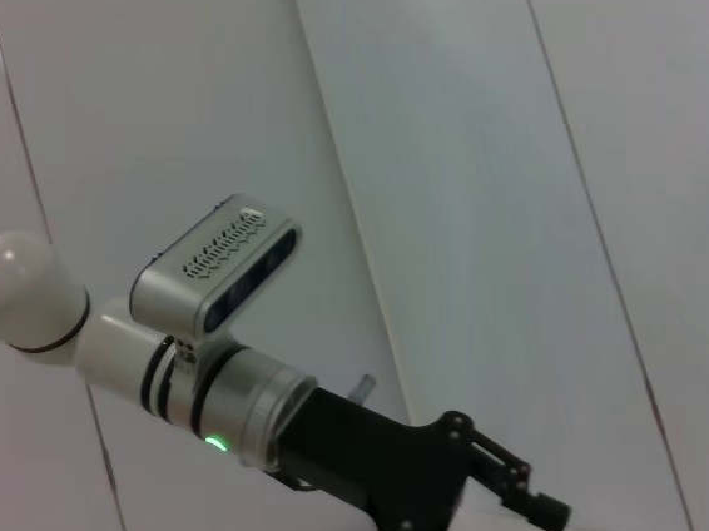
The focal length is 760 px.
From the look of it, the pale panelled wall at (510, 153) is 82 cm from the camera.
Checking the spot at (340, 125) against the spot at (157, 273), the farther from the camera turns out to be the spot at (340, 125).
The estimated depth of the spot at (284, 99) from the camera is 109 cm.
The spot at (554, 403) is at a depth of 84 cm.
